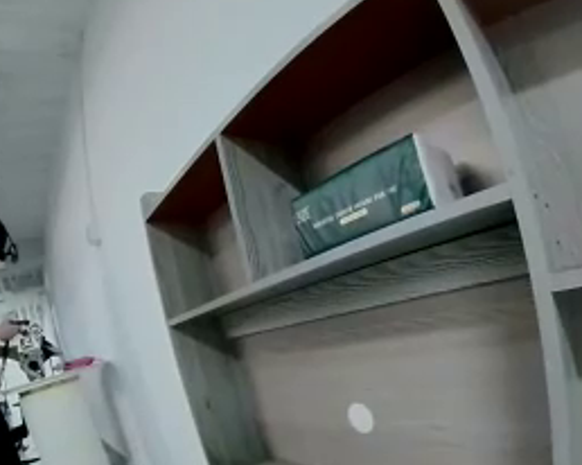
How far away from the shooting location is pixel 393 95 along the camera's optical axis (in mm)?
426

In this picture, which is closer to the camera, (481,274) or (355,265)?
(481,274)

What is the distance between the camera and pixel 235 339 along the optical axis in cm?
67.7

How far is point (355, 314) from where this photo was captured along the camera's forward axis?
0.455m

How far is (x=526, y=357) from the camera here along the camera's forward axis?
284 millimetres

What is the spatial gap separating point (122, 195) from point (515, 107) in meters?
1.169

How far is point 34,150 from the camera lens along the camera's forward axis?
2.519m

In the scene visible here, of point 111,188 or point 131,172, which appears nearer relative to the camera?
point 131,172

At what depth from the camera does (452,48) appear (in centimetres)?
36.9

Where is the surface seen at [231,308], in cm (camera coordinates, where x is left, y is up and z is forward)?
(10.0, -12.0, 55.2)

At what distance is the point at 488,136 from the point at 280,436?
0.603 meters

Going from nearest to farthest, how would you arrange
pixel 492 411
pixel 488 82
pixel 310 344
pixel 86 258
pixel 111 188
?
pixel 488 82
pixel 492 411
pixel 310 344
pixel 111 188
pixel 86 258

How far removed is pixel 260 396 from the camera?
624 millimetres

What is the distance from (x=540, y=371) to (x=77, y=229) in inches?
84.44

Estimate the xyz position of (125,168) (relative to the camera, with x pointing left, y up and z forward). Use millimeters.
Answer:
(545, 233, 1140)

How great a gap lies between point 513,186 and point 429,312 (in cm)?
21.1

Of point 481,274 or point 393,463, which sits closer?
point 481,274

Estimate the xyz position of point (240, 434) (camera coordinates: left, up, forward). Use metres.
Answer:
(0.115, -0.404, 0.612)

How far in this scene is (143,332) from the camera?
1.109m

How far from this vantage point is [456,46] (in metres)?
0.364

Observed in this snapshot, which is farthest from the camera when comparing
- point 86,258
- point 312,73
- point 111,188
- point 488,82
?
point 86,258

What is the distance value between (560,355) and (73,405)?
170.3 centimetres

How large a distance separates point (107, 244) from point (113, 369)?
0.664 meters
